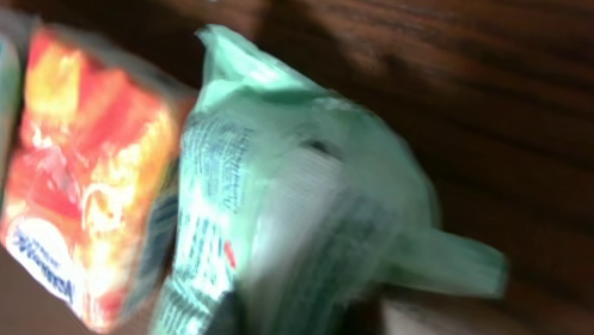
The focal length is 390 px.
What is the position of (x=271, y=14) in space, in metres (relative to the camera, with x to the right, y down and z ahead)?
(-0.007, -0.040, 0.102)

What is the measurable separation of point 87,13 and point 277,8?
0.228 ft

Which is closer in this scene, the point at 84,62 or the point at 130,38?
the point at 84,62

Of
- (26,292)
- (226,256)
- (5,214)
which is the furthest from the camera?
(26,292)

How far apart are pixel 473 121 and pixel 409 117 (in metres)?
0.014

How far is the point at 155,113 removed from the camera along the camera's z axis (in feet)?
0.286

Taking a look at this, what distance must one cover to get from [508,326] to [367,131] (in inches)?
2.20

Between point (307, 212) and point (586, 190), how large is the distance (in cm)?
5.9

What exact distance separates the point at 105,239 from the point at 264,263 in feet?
0.166

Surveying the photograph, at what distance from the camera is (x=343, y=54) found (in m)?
0.097

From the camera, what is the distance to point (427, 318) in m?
0.098

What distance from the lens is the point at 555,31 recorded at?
8.1 cm

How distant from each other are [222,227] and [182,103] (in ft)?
0.104

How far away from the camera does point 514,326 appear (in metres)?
0.091

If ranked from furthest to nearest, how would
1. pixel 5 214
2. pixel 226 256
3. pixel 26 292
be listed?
pixel 26 292
pixel 5 214
pixel 226 256

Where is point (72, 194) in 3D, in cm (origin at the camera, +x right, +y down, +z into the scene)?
(-6.0, 0.7, 9.9)

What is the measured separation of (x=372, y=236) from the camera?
0.234 feet

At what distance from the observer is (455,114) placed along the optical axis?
0.295ft

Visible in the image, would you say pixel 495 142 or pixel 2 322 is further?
pixel 2 322

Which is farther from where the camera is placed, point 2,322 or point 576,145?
point 2,322

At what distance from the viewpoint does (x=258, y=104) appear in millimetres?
83

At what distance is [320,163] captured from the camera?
2.77 inches

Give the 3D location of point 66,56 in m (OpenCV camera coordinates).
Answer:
(-0.058, -0.028, 0.093)
